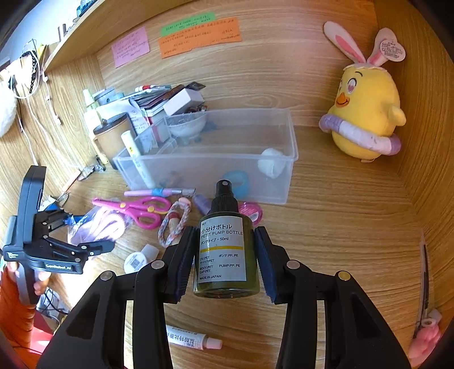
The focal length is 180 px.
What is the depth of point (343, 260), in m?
0.141
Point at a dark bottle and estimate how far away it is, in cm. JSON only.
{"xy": [226, 272], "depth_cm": 8.5}
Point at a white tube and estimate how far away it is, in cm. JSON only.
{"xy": [177, 336], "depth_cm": 10.5}
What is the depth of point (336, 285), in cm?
5.9
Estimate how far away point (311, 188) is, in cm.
22.5
